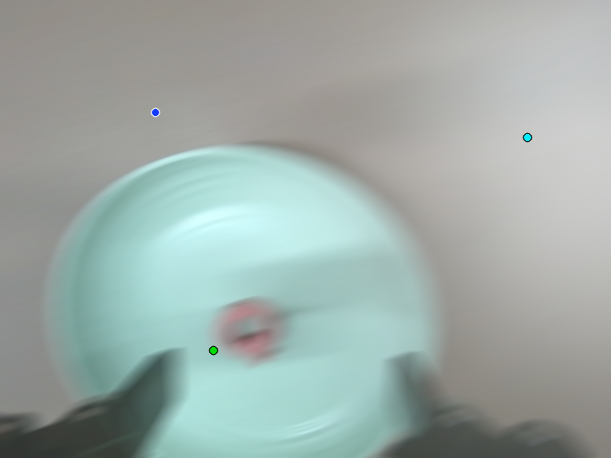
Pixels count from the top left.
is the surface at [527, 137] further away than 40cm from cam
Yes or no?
No
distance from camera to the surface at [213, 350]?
22.1cm
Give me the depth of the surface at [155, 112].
19.3cm
